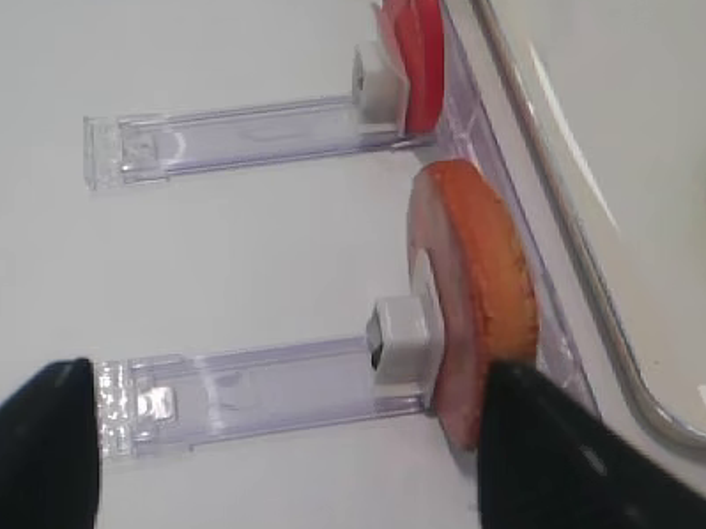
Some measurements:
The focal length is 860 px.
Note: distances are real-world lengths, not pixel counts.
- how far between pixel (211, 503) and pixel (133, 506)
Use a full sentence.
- A straight line from pixel (211, 503) to pixel (133, 506) would be 2.8 cm long.
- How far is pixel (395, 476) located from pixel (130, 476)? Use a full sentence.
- Measured in 3D, the distance from pixel (395, 476) to pixel (130, 476) is 9.6 cm.
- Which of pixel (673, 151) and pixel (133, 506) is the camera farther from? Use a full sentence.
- Seen from the camera, of pixel (673, 151) and pixel (133, 506) the further one is pixel (673, 151).
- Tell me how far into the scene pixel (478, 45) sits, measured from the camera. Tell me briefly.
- Pixel (478, 45) appears at a camera distance of 43.8 cm.
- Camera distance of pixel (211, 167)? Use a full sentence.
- Seen from the camera, pixel (211, 167) lies at a depth of 39.1 cm.
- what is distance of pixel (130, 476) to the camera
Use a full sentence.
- Relative to the camera, pixel (130, 476) sits at a depth of 31.7 cm.
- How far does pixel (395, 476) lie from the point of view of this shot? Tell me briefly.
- The distance from the camera to pixel (395, 476) is 32.3 cm.
